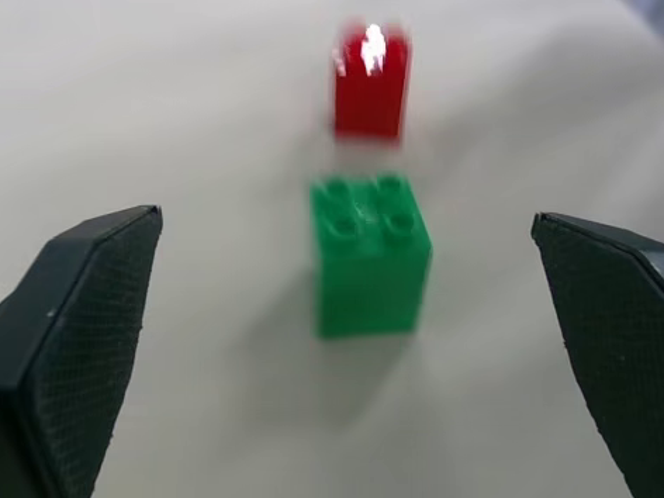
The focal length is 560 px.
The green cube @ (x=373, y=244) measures 3.0 centimetres across.
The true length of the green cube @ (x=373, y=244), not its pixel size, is 4.8 centimetres.
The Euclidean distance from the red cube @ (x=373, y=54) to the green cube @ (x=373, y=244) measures 10.9 centimetres.
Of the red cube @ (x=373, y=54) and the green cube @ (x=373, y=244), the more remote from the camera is the red cube.
